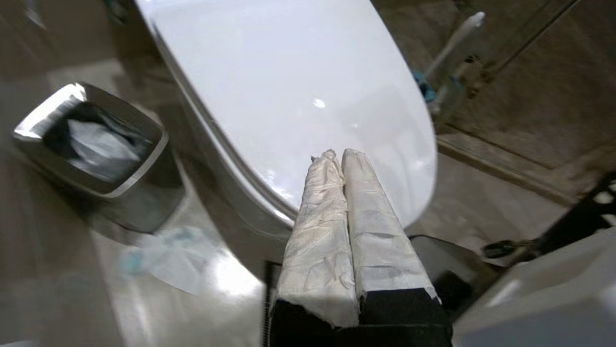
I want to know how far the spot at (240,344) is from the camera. 0.771 m
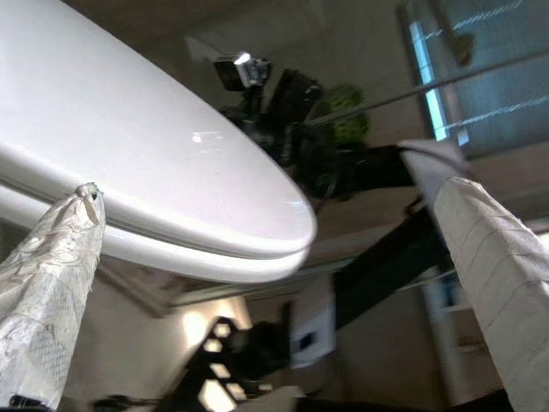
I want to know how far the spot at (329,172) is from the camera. 0.504 m
